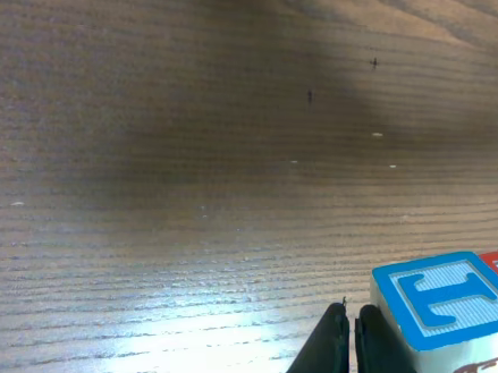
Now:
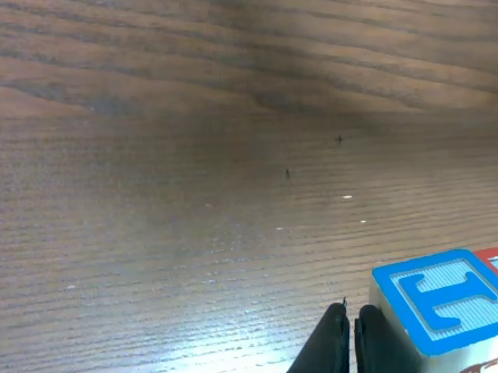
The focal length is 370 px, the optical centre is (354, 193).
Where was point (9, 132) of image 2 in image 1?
out of view
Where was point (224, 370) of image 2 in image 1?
[214, 325]
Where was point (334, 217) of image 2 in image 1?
[359, 156]
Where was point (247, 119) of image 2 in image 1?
[267, 19]
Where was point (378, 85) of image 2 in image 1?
[425, 5]
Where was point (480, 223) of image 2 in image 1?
out of view
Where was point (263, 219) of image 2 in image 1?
[276, 147]
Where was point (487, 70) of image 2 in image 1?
out of view
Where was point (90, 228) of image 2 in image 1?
[50, 129]
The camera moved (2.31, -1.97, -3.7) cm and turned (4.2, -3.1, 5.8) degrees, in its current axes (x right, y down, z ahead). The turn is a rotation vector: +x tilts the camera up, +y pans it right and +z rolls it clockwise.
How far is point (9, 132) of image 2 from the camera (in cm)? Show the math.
Same point in image 1: out of view, so can't triangulate
Estimated depth ≈ 17.0 cm
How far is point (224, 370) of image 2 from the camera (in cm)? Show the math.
Same point in image 1: (214, 325)
Lens distortion: small
Corrected for the turn = (214, 325) rotated by (-4.2, 3.1, -5.8) degrees = (248, 367)
Parallax in x = 248 − 224 = 24 px
Pixels from centre = 248 − 354 = -106 px
Depth = (focal length × move right − pixels from centre × move ahead) ÷ parallax = (370 × 2.31 − (-106) × (-3.7)) ÷ 24 = (854.7 − 392.2) ÷ 24 = 462.5 ÷ 24 = 19.3 cm
